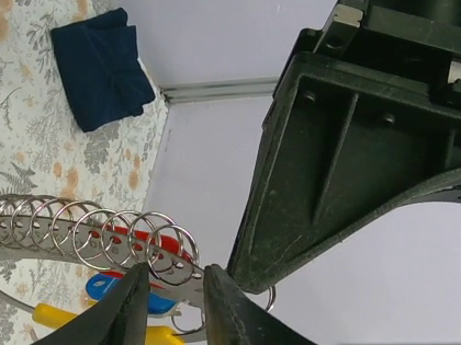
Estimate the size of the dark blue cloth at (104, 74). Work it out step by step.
Physical size: about 16.5 cm
Endpoints: (87, 20), (119, 119)
Apparent size = sqrt((119 - 87)^2 + (119 - 20)^2) = 104 px
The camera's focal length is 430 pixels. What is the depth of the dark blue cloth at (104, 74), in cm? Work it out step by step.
Depth = focal length * physical size / apparent size = 430 * 16.5 / 104 = 68.2 cm
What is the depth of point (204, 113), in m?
1.01
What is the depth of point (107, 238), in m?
0.17
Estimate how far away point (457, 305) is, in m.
0.67
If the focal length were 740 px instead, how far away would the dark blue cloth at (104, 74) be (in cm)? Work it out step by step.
Depth = focal length * physical size / apparent size = 740 * 16.5 / 104 = 117.4 cm
